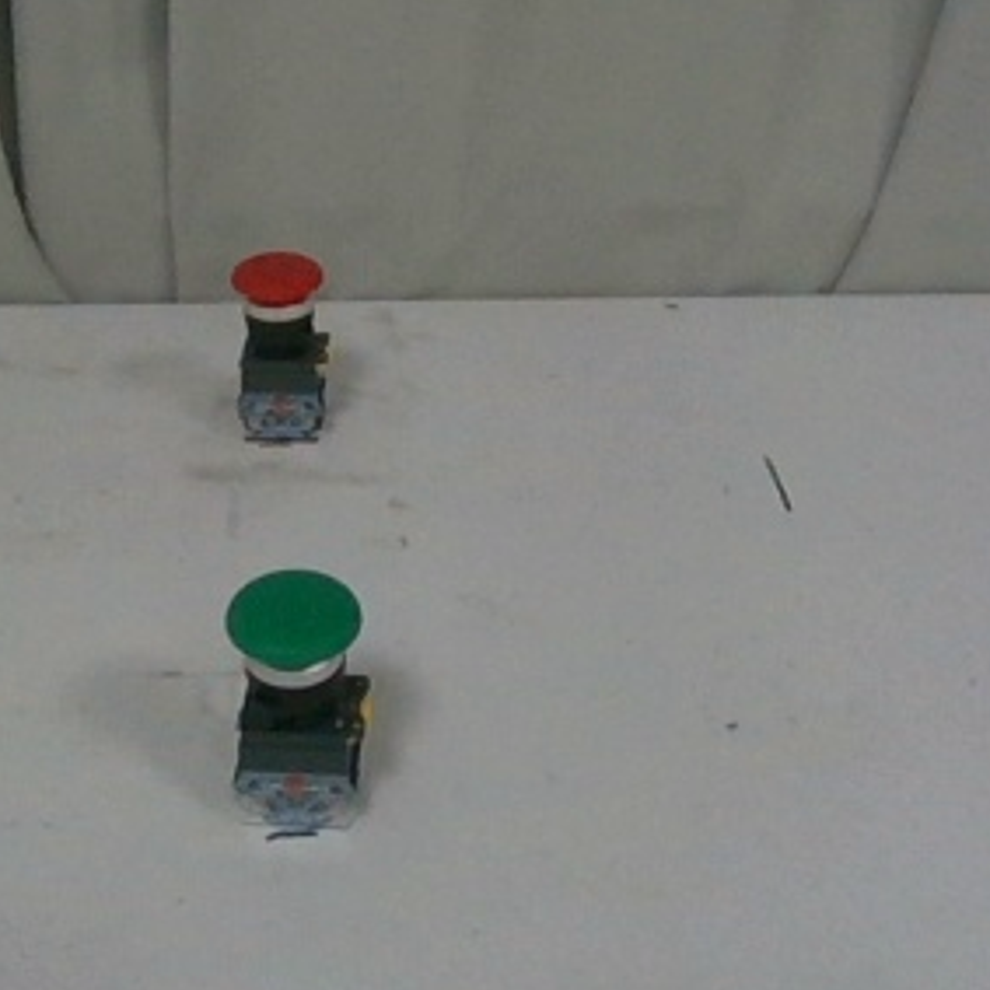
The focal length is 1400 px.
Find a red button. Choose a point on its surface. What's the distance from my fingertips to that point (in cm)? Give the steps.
Where the fingertips would meet: pixel (429, 690), depth ≈ 10.0 cm
Red button: pixel (274, 281), depth ≈ 56.8 cm
Ahead = object depth − fingertip depth = 56.8 − 10.0 = 46.8 cm
Right of the fingertips ≈ -2.6 cm
Down from the fingertips ≈ -6.1 cm
Straight-line distance = √(ahead² + right² + down²) = √(46.8² + (-2.6)² + (-6.1)²) = 47.3 cm
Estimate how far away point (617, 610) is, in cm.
50.3
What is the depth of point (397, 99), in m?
0.63
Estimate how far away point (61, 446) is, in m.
0.60
